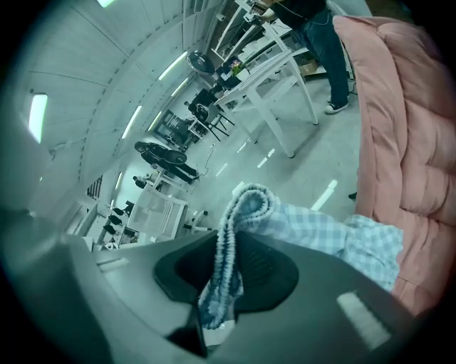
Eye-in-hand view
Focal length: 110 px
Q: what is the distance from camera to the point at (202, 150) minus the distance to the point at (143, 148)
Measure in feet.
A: 5.0 feet.
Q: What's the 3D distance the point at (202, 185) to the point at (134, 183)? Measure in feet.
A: 13.1 feet.
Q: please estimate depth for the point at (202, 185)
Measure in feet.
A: 7.0 feet.
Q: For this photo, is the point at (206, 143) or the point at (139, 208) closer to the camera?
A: The point at (139, 208).
